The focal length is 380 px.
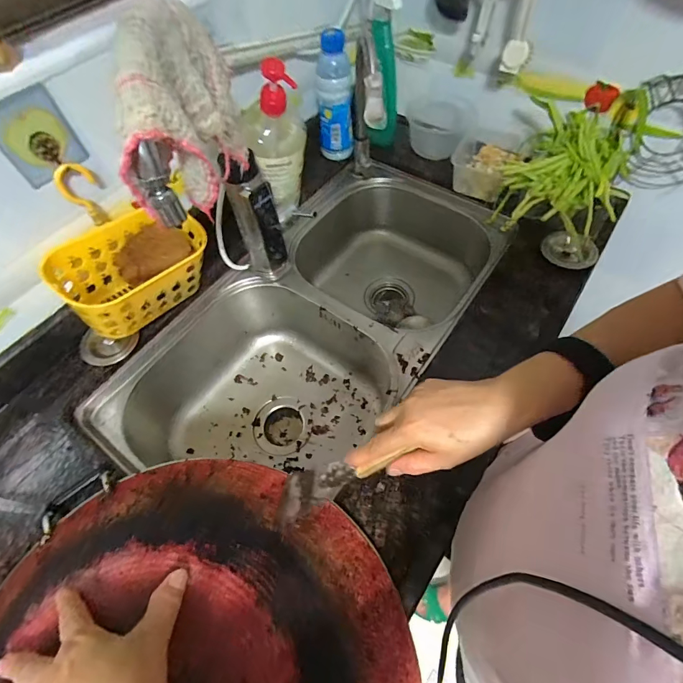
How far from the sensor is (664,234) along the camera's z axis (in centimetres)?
80.5

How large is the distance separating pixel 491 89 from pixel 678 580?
930 millimetres

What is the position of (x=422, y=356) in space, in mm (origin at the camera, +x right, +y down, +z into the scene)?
(125, 23, 581)

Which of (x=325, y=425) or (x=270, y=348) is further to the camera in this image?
(x=270, y=348)

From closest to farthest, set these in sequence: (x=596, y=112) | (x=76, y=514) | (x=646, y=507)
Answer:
(x=646, y=507) < (x=76, y=514) < (x=596, y=112)

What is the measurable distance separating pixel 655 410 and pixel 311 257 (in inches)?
33.37

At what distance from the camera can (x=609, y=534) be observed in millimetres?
178

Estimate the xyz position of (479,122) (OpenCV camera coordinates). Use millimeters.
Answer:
(305, -482, 829)

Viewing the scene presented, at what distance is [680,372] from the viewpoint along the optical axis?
7.34 inches

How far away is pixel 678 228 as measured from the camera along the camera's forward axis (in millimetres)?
784

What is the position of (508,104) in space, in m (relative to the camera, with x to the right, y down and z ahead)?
(0.353, -0.500, 0.794)

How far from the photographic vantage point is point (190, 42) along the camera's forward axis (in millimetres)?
334

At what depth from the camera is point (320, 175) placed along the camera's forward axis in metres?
0.804

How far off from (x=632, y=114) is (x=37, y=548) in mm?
1107

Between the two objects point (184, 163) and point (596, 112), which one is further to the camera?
point (596, 112)

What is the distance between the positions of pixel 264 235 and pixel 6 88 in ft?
1.041

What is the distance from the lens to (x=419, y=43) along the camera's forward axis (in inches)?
32.28

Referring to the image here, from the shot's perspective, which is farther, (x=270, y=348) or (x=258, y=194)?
(x=270, y=348)

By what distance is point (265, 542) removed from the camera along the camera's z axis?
358 mm

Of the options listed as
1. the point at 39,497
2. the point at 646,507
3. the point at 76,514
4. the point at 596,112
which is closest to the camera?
the point at 646,507

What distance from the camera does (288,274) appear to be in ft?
2.255

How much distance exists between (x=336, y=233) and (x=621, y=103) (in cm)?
59.9

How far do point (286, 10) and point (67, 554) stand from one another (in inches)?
35.37
